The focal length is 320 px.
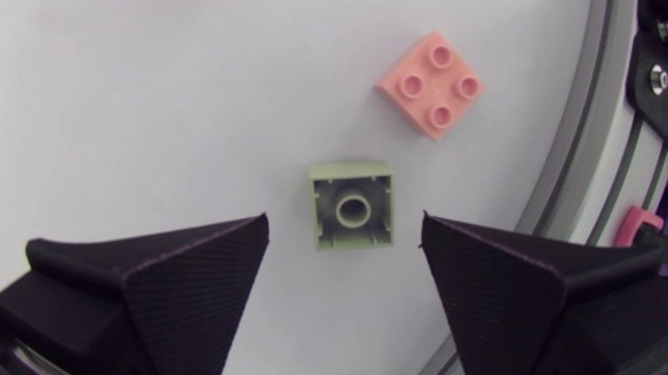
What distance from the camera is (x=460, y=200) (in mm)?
145

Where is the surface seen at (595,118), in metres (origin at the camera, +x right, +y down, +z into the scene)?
(0.121, -0.027, 0.107)

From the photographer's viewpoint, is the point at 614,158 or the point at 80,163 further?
the point at 80,163

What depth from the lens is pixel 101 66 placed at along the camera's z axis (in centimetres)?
12.0

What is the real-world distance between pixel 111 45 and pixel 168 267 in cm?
13.0

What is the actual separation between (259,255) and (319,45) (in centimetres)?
8.6

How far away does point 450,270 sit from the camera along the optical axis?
0.284 ft

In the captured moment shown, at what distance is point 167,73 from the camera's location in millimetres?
123

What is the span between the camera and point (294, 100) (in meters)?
0.129

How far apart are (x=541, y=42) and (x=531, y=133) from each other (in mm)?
47

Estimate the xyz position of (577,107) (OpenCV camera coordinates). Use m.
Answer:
(0.124, -0.036, 0.122)

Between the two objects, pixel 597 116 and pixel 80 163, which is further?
pixel 80 163

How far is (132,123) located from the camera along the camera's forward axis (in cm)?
13.0

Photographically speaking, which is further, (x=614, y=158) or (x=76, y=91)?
(x=76, y=91)

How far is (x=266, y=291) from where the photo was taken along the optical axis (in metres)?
0.159

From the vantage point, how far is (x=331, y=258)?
15.3cm

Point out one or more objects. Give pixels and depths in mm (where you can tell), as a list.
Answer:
- pale green duplo brick (353, 204)
- orange brick (430, 83): 109 mm

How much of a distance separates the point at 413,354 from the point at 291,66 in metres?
0.180
